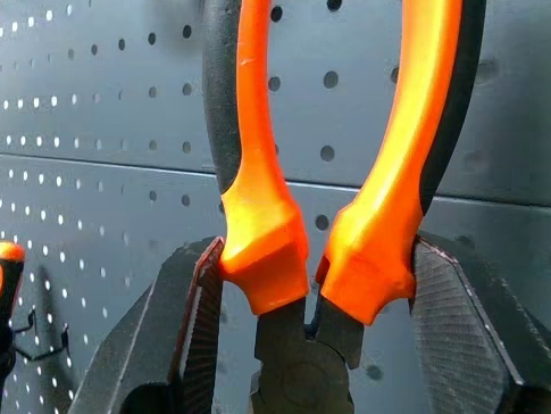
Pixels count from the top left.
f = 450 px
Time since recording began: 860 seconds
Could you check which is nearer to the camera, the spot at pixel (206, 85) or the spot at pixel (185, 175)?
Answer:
spot at pixel (206, 85)
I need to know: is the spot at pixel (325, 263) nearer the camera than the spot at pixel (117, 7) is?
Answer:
yep
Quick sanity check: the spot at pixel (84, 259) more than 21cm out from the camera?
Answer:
yep
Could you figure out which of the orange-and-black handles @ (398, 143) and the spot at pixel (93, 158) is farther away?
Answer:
spot at pixel (93, 158)
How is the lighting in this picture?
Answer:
Bright enough to see the tool clearly
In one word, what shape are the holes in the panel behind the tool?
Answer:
Round
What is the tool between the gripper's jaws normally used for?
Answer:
Pliers like these are normally used for gripping, bending or cutting things such as wire.
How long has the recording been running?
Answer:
860 seconds
